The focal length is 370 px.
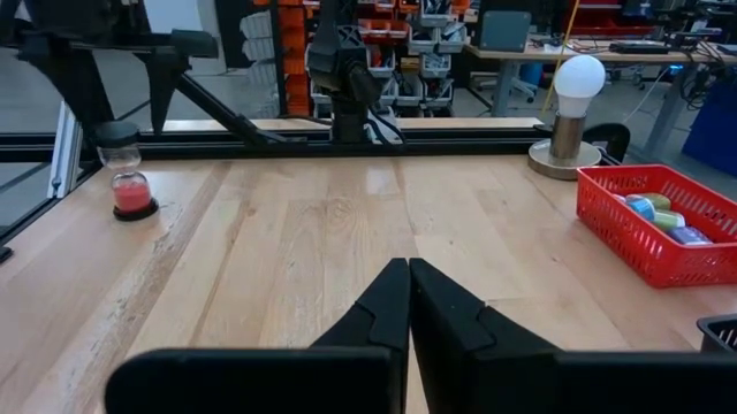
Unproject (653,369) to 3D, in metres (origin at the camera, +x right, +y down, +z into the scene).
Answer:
(0.027, 0.015, 0.035)

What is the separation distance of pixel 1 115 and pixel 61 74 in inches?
131.69

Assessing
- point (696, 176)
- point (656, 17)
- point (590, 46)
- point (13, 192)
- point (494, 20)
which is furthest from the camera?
point (656, 17)

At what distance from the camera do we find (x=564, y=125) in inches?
20.11

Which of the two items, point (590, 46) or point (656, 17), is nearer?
point (590, 46)

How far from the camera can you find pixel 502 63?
2.31m

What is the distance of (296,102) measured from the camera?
2.54 meters

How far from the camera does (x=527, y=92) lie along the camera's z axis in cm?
340.9

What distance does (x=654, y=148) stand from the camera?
258.9 centimetres

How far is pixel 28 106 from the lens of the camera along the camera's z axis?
2.86 meters

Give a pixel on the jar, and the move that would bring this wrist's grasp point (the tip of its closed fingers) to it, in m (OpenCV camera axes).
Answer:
(129,184), offset (-0.275, -0.045, 0.297)

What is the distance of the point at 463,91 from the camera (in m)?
3.62

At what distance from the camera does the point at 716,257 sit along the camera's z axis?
0.31 meters

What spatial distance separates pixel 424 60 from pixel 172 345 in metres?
2.04

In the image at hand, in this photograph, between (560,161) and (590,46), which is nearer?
(560,161)

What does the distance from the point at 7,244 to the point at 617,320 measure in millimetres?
576

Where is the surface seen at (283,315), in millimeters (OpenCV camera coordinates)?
(-70, 87, 303)

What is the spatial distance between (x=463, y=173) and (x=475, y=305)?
1.562 ft
